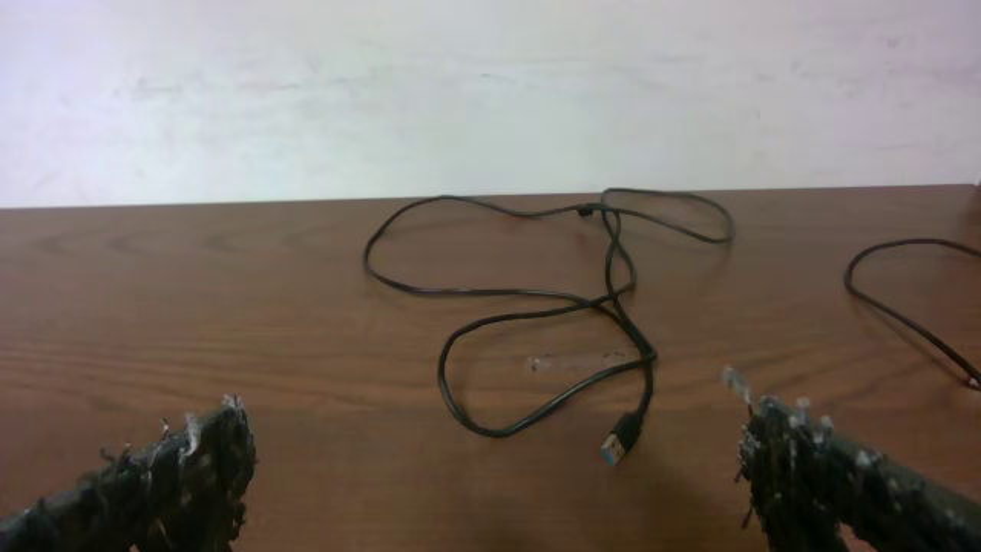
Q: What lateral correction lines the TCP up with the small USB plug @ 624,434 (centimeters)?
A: right 8.1 centimeters
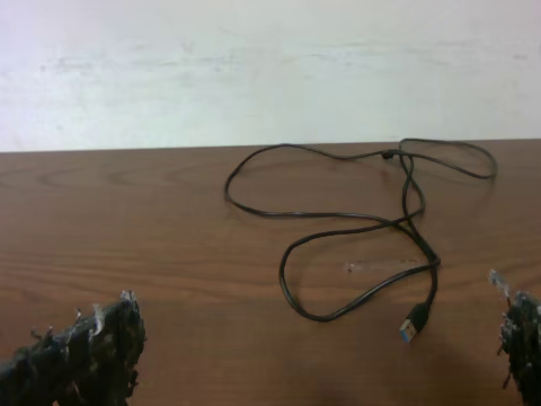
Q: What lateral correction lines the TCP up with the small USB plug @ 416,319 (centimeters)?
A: right 8.1 centimeters
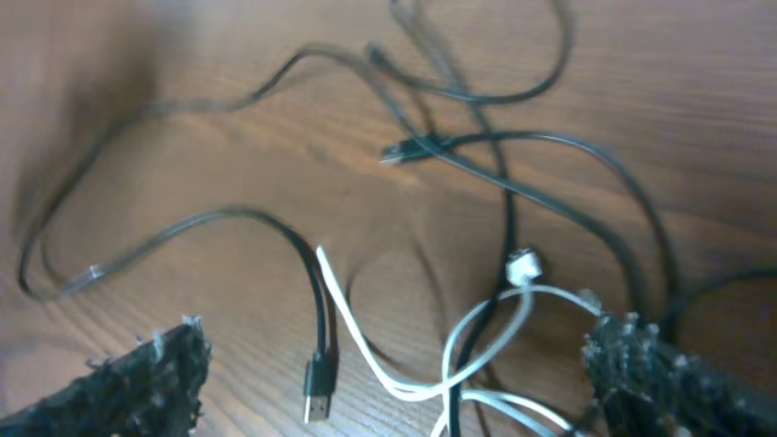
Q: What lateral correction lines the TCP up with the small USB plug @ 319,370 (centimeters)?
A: left 3.6 centimeters
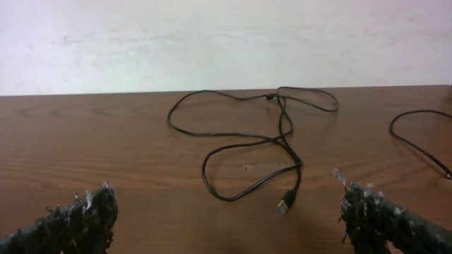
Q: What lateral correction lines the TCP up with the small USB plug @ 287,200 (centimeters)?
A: right 8.1 centimeters
